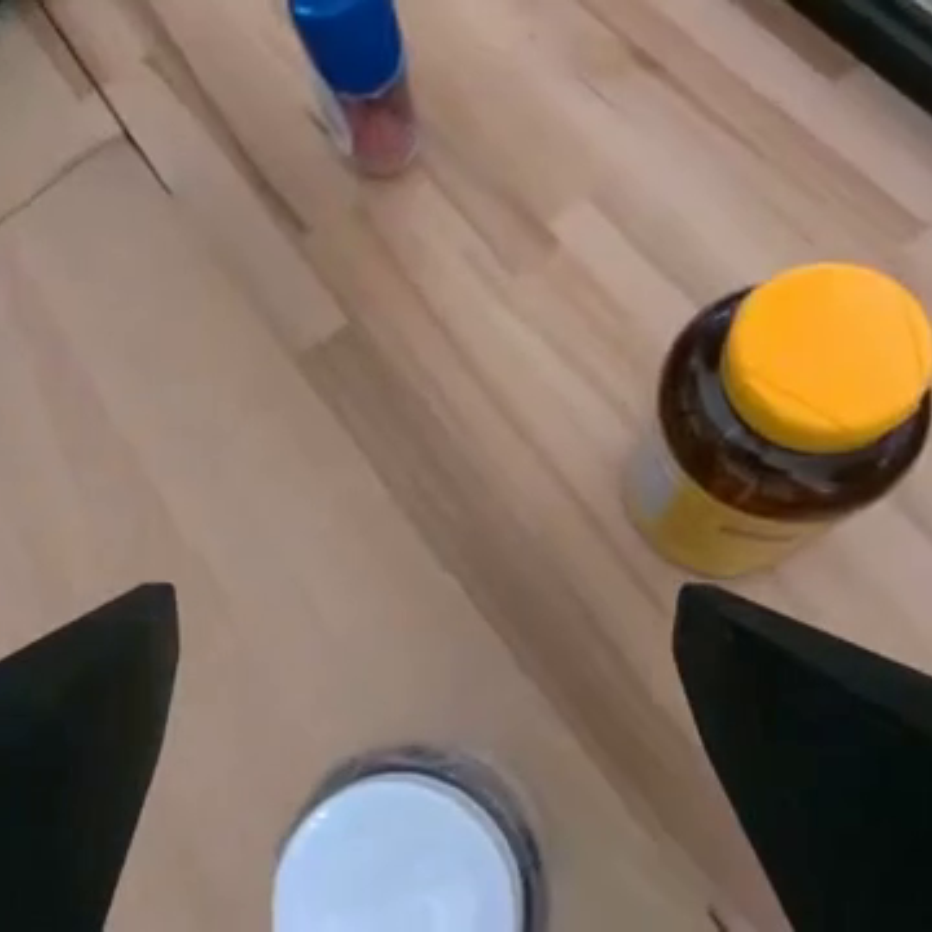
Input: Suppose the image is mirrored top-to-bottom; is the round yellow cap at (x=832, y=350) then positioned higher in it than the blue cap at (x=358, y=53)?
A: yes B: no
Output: A
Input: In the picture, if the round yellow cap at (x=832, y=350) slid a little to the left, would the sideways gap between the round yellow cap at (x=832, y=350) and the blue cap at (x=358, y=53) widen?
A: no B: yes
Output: A
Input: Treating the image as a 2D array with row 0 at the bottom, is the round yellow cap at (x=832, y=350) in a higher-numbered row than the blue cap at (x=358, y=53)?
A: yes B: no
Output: B
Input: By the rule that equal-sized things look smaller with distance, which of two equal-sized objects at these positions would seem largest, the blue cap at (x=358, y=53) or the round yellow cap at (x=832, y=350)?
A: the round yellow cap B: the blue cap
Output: A
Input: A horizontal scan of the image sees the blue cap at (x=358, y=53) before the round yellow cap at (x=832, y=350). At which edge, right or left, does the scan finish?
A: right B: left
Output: A
